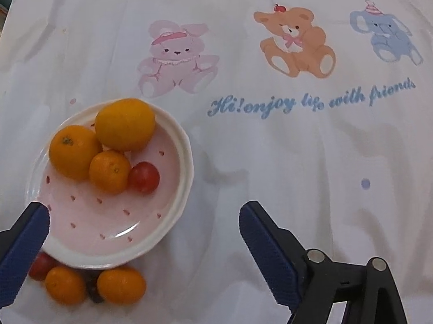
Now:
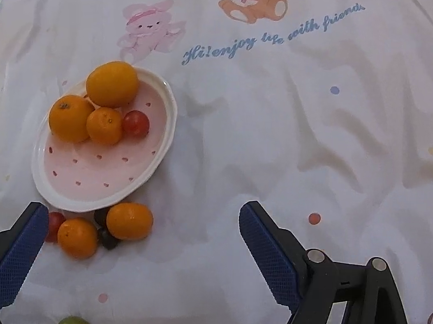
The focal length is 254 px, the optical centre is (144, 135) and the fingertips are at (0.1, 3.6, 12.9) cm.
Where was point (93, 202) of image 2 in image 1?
[86, 257]
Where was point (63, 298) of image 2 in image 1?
out of view
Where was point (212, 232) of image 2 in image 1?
[203, 316]
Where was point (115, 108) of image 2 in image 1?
[124, 152]
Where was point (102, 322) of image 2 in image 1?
out of view
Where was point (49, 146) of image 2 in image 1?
[47, 175]
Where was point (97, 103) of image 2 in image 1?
[105, 144]
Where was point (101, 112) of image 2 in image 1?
[108, 158]
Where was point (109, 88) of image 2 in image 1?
[120, 135]
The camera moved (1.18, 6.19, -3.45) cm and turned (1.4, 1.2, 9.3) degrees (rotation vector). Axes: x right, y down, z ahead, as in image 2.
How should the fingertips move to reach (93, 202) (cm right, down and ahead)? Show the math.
In image 1: (86, 257)
Lens distortion: too large to triangulate
Estimated depth ≈ 24.9 cm
Right of the camera ≈ -5.2 cm
Down from the camera ≈ 6.9 cm
Offset = (right, down, depth) - fingertips = (-5.2, 6.9, 24.9) - (0.1, 3.6, 12.9) = (-5.3, 3.3, 12.0) cm
Is that point where the fingertips would close? no
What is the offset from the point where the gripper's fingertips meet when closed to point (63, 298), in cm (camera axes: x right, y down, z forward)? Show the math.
In image 1: out of view, so can't triangulate
Estimated depth ≈ 21.8 cm
Right of the camera ≈ -8.6 cm
Down from the camera ≈ 17.3 cm
Offset = (right, down, depth) - fingertips = (-8.6, 17.3, 21.8) - (0.1, 3.6, 12.9) = (-8.7, 13.7, 8.9) cm
Is that point where the fingertips would close? no
